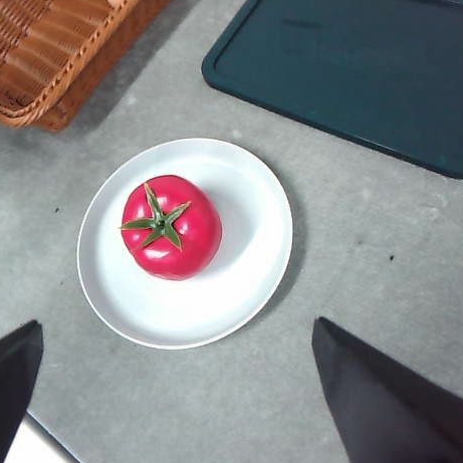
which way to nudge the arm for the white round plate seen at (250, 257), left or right Right.
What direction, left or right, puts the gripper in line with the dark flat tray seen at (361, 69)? Right.
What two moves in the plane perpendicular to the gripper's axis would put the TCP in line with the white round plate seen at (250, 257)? 5.8 cm to the right, 8.4 cm down.
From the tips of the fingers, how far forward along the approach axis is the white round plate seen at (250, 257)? Approx. 22.5 cm.
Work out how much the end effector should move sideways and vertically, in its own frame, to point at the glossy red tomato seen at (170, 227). 0.6 cm to the left, 4.7 cm down.
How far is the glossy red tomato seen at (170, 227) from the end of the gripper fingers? Approx. 20.3 cm.
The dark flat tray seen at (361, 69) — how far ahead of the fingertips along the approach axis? Approx. 31.5 cm.
